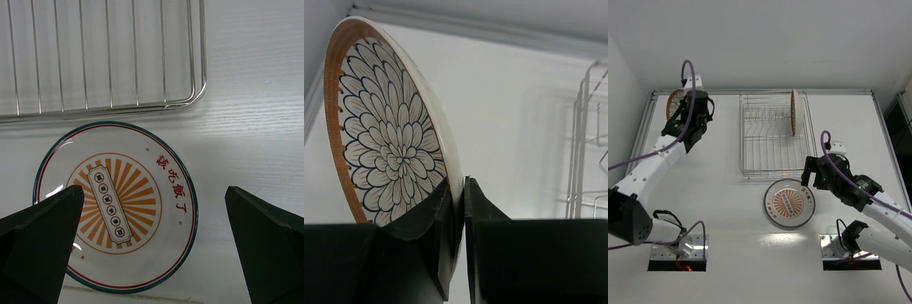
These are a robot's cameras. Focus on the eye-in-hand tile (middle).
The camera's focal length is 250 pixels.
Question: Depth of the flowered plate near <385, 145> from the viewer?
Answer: It's about 7.8 in away.

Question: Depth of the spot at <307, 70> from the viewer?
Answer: It's about 22.7 in away.

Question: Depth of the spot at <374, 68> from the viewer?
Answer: It's about 7.0 in away.

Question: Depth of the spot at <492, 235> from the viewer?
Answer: It's about 1.3 in away.

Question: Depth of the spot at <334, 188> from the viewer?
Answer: It's about 16.7 in away.

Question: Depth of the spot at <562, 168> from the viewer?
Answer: It's about 15.9 in away.

